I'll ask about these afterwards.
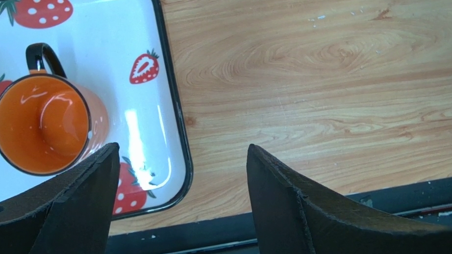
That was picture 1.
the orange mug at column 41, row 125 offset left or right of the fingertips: 6.3 inches left
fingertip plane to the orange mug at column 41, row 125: 5.2 inches
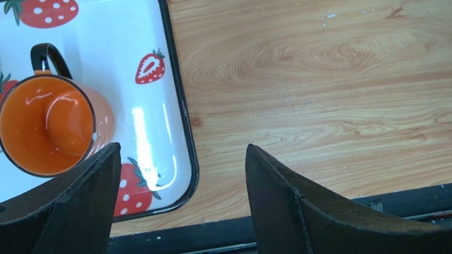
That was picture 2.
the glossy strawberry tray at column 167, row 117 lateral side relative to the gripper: Left
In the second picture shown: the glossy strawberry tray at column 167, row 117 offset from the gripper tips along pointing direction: 5.7 inches
